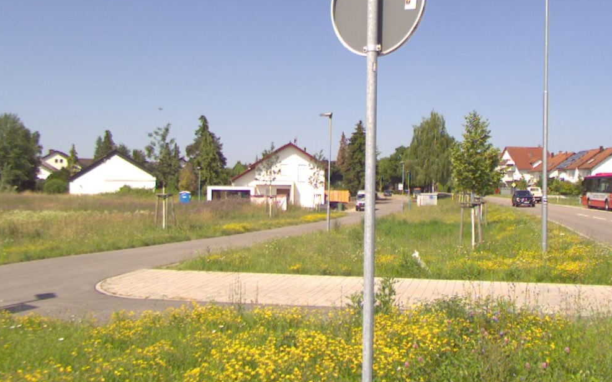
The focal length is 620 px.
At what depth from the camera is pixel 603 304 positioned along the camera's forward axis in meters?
8.75

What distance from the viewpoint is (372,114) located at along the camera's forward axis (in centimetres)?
348

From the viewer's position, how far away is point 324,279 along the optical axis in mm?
11362

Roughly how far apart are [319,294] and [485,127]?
12.0 metres

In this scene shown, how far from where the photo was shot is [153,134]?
26421mm

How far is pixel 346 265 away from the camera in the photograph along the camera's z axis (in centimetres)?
1235

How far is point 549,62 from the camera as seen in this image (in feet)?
49.1

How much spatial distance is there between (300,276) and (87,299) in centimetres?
389

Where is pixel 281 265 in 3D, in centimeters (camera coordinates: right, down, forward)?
(-51, 151, 1302)

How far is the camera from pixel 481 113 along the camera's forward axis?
20.1 m

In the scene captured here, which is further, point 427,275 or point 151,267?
point 151,267

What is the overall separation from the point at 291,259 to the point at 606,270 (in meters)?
6.78

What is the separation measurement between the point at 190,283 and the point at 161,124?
656 inches

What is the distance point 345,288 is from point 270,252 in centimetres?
527

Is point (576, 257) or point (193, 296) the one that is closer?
point (193, 296)

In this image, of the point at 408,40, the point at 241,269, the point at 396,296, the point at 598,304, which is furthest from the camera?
the point at 241,269

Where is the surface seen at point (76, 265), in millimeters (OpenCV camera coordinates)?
(-5186, 1606, 13987)

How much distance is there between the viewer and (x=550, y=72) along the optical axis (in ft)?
49.0

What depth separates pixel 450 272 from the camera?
11603 mm

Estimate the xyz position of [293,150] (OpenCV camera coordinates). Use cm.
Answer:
(-160, -505, 7987)

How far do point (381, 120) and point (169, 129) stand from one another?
78.6 feet

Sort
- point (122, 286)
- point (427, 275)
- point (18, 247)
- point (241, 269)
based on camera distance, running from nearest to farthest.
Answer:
point (122, 286) < point (427, 275) < point (241, 269) < point (18, 247)

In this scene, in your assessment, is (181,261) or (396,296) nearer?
(396,296)
